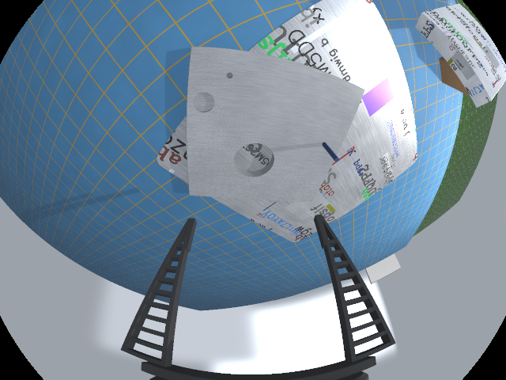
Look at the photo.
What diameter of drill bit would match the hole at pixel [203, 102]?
0.018 metres.
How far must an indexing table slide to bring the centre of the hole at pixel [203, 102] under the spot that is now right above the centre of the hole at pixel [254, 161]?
0.076 metres.
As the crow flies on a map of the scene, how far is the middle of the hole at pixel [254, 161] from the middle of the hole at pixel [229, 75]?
0.087 metres.
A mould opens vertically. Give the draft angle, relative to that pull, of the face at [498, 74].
43 deg.
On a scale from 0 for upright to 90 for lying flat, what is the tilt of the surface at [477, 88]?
0 deg.
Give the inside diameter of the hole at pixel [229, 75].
0.005 metres.
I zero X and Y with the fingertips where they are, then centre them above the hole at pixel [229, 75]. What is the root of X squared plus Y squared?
0.094 metres.
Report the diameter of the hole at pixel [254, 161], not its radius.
0.042 metres.
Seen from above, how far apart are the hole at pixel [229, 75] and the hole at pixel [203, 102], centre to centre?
0.031 metres.
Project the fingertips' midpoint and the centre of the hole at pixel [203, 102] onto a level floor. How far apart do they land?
0.081 metres.
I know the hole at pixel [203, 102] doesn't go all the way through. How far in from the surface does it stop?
0.004 metres.
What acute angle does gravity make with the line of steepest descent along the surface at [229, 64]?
90 deg.
